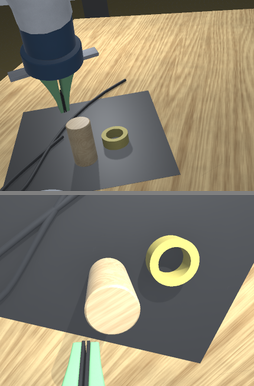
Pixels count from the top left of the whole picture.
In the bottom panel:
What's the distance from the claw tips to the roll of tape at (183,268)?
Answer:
13.9cm
